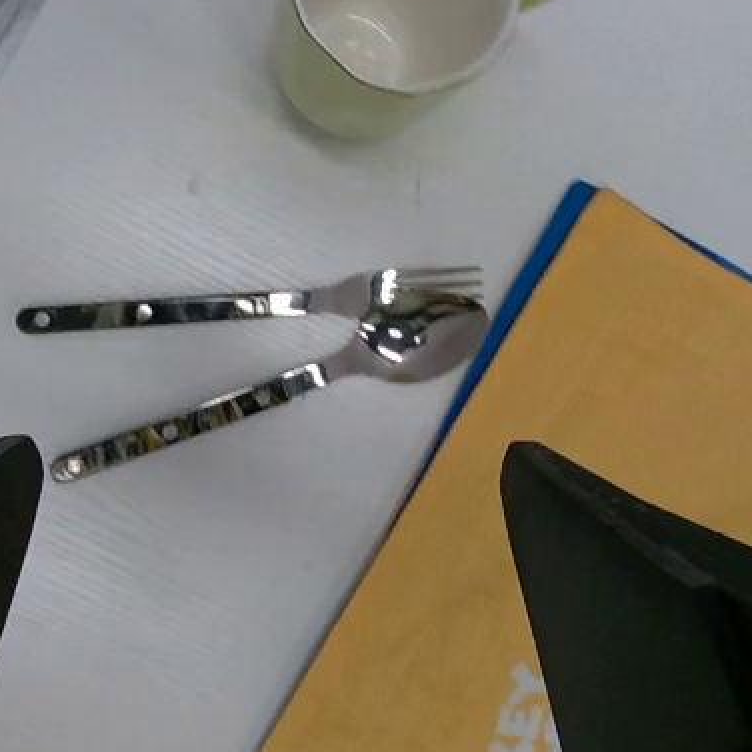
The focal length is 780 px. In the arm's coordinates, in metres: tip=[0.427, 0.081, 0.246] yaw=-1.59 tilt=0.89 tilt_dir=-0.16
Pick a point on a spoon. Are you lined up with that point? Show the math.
Spoon: pixel (249, 403)
Going straight down, the gripper lands at: (209, 397)
Error right in the picture ≈ 0.018 m
Error up in the picture ≈ -0.003 m
Picture right, in the arm's axes = (cos(yaw), sin(yaw)) = (cos(-1.59), sin(-1.59)) = (-0.019, -1.000)
Picture up, in the arm's axes = (-sin(yaw), cos(yaw)) = (1.000, -0.019)
Move = error right · picture right + error up · picture up = 0.018 · (-0.019, -1.000) + (-0.003) · (1.000, -0.019) = (-0.003, -0.018) m
Goal = tip + move = (0.427, 0.081) + (-0.003, -0.018) = (0.424, 0.063) m
Length of the move = √((-0.003)² + (-0.018)²) = 0.018 m
Lined up (within 0.02 m)? 0.018 < 0.02, so yes
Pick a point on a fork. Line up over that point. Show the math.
Fork: pixel (249, 303)
Going straight down, the gripper lands at: (209, 397)
Error right in the picture ≈ 0.018 m
Error up in the picture ≈ 0.044 m
Picture right, in the arm's axes = (cos(yaw), sin(yaw)) = (cos(-1.59), sin(-1.59)) = (-0.019, -1.000)
Picture up, in the arm's axes = (-sin(yaw), cos(yaw)) = (1.000, -0.019)
Move = error right · picture right + error up · picture up = 0.018 · (-0.019, -1.000) + 0.044 · (1.000, -0.019) = (0.044, -0.019) m
Goal = tip + move = (0.427, 0.081) + (0.044, -0.019) = (0.471, 0.062) m
Length of the move = √(0.044² + (-0.019)²) = 0.048 m
Lined up before moving (within 0.02 m)? 0.048 ≥ 0.02, so no
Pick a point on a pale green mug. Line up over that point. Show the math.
Pale green mug: pixel (379, 3)
Going straight down, the gripper lands at: (209, 397)
Error right in the picture ≈ 0.065 m
Error up in the picture ≈ 0.164 m
Picture right, in the arm's axes = (cos(yaw), sin(yaw)) = (cos(-1.59), sin(-1.59)) = (-0.019, -1.000)
Picture up, in the arm's axes = (-sin(yaw), cos(yaw)) = (1.000, -0.019)
Move = error right · picture right + error up · picture up = 0.065 · (-0.019, -1.000) + 0.164 · (1.000, -0.019) = (0.163, -0.068) m
Goal = tip + move = (0.427, 0.081) + (0.163, -0.068) = (0.590, 0.013) m
Length of the move = √(0.163² + (-0.068)²) = 0.177 m
Lined up before moving (within 0.02 m)? 0.177 ≥ 0.02, so no
